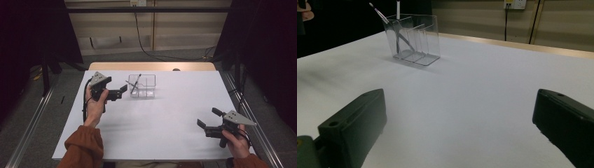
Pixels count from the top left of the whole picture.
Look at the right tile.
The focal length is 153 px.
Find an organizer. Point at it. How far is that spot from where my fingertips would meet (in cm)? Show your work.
Where the fingertips would meet: pixel (457, 92), depth ~ 11.2 cm
Organizer: pixel (413, 40), depth ~ 33.6 cm
Ahead = object depth - fingertip depth = 33.6 - 11.2 = 22.4 cm
Right of the fingertips ~ -8.0 cm
Down from the fingertips ~ -10.3 cm
Distance = sqrt(ahead**2 + right**2 + down**2) = sqrt(22.4**2 + (-8.0)**2 + (-10.3)**2) = 25.9 cm
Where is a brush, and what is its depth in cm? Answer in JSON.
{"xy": [382, 16], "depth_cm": 35.8}
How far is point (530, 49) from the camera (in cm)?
43.7
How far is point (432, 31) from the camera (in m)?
0.339
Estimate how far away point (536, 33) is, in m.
1.303
